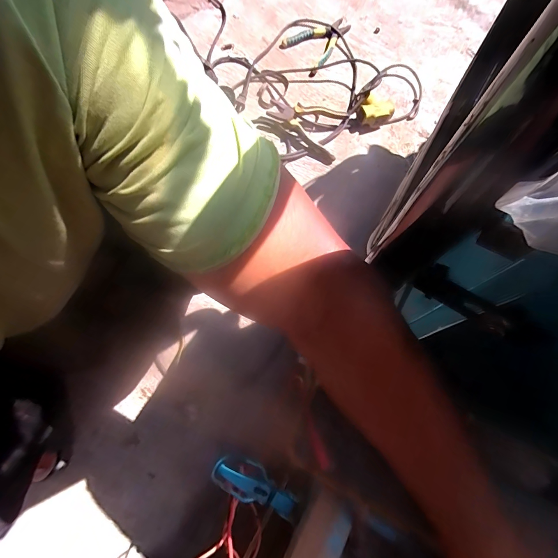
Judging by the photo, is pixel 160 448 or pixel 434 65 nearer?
pixel 160 448

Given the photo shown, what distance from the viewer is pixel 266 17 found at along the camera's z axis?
34.56 inches

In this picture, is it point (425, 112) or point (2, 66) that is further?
point (425, 112)

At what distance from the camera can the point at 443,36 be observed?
946 mm

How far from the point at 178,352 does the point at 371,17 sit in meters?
1.019

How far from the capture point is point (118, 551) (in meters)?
0.573

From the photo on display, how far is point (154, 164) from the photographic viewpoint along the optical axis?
0.166 metres

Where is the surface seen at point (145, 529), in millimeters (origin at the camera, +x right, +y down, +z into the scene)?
(-238, 448, 586)

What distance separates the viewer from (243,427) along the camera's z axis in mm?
613

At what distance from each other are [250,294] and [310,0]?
105.2 centimetres

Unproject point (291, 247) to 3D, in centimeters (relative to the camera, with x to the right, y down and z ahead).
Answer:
(0.7, -1.9, 19.5)

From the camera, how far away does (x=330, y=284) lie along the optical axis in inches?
8.08

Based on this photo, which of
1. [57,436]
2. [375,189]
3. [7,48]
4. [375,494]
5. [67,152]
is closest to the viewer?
[7,48]

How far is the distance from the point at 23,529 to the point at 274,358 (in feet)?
1.660

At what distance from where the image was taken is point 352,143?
81.7 centimetres

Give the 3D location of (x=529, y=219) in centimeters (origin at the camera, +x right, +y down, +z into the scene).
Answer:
(9.2, -2.2, 12.0)

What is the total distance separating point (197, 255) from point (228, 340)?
512 millimetres

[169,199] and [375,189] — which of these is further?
[375,189]

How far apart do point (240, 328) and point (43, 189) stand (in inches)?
20.94

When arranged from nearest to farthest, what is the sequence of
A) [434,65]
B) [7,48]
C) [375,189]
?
1. [7,48]
2. [375,189]
3. [434,65]

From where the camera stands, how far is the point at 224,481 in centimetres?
35.7

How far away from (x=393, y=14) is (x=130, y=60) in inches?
42.11

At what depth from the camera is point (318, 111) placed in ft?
2.663
